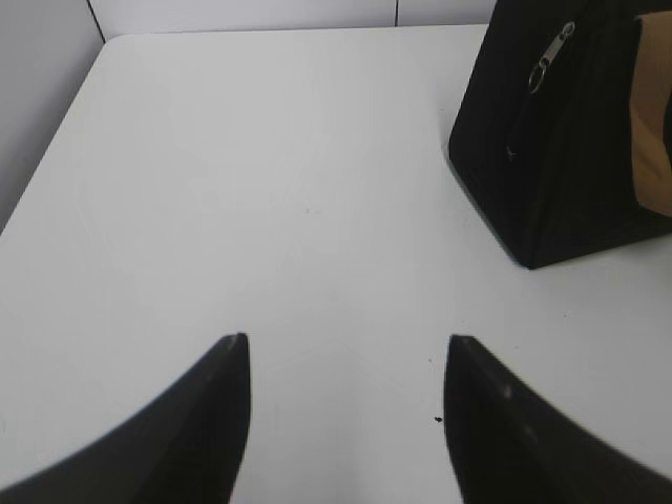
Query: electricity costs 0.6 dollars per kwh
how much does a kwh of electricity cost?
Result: a kwh of electricity costs 0.6 dollars.
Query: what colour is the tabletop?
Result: the tabletop is white.
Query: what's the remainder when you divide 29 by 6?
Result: the remainder is 5.
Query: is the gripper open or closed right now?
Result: the gripper is open.
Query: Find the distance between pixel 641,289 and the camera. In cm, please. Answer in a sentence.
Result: I'd estimate 37.4 centimetres.
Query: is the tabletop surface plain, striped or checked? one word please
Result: plain
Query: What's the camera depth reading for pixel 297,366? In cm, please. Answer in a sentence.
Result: The depth is 33.8 centimetres.
